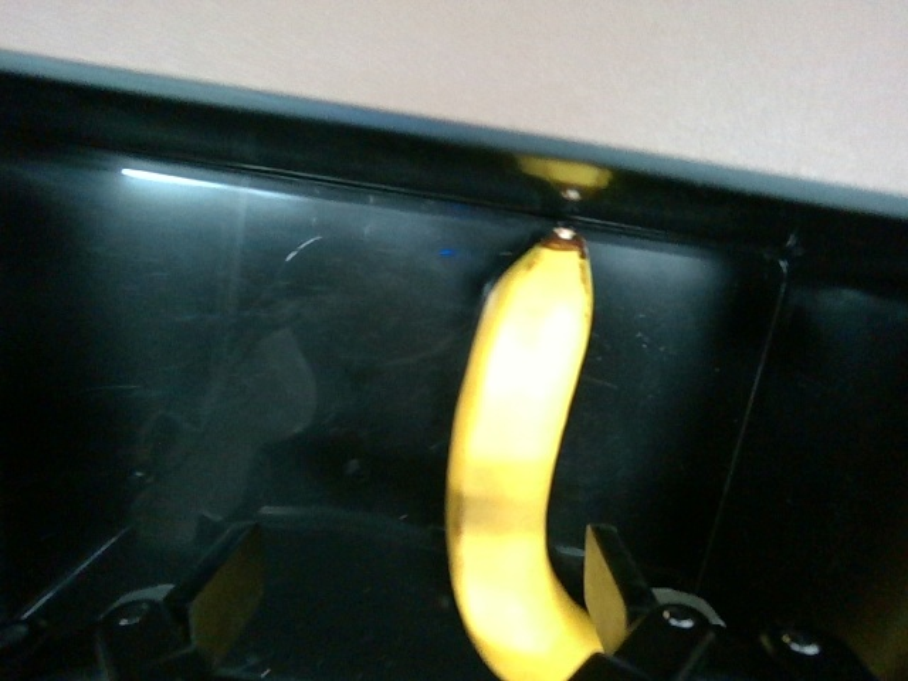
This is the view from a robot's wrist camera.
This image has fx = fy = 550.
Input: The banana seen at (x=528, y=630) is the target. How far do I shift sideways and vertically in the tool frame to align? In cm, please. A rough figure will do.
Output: 3 cm to the right / 4 cm down
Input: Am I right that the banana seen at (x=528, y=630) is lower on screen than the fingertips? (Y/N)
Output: Y
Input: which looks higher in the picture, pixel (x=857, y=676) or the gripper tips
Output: the gripper tips
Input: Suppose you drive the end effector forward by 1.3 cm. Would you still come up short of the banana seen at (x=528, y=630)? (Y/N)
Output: Y
